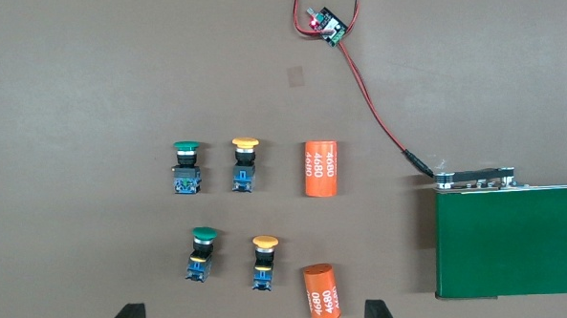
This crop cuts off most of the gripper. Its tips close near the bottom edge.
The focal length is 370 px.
| fingertip plane to the orange cylinder @ [319, 278] | 371 millimeters. |
| the orange cylinder @ [319, 278] lateral side vs the fingertips | Right. |
| the green-capped button @ [205, 233] along-axis distance ahead of gripper | 398 millimeters. |
| the yellow-capped button @ [264, 242] offset from fingertips along pointing direction | 392 millimeters. |
